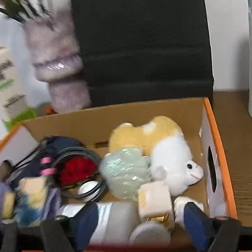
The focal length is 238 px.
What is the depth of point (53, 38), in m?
0.417
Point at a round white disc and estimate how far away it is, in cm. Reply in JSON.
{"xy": [149, 234], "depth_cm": 19.3}
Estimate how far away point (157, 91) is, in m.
0.441
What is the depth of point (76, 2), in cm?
36.9
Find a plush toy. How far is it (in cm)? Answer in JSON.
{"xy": [173, 156], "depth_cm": 27.4}
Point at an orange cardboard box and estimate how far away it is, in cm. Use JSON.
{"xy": [223, 168], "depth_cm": 21.0}
